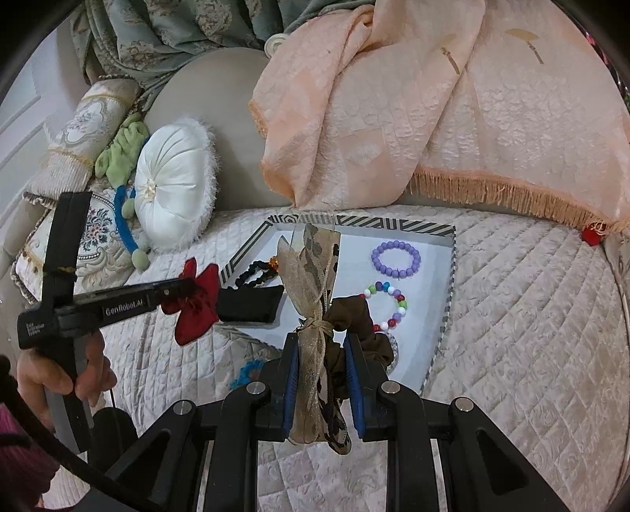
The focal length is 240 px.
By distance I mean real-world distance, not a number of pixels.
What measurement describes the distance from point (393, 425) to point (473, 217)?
0.390 m

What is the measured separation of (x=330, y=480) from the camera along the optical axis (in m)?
0.165

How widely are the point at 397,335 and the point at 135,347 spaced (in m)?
0.471

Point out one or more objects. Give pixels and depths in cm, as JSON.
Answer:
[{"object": "brown scrunchie", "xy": [315, 306], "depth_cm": 11.6}]

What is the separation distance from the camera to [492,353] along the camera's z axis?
0.196m

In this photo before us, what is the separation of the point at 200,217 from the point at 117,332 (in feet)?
1.188

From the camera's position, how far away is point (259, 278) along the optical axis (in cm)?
36.4

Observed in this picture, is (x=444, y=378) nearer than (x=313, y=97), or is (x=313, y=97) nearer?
(x=444, y=378)

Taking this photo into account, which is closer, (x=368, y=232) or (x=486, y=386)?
(x=486, y=386)

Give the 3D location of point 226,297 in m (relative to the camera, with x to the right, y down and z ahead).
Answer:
(-0.132, 0.026, 0.335)

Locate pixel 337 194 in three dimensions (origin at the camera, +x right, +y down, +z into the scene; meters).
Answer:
(0.039, -0.162, 0.443)

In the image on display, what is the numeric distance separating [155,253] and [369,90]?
0.734 metres

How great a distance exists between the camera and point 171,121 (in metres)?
0.556

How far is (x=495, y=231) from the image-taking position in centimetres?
29.9

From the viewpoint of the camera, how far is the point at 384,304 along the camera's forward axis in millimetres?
282

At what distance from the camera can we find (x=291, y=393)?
0.269 ft

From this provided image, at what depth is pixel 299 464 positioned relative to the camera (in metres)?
0.183

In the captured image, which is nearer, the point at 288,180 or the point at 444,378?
the point at 444,378
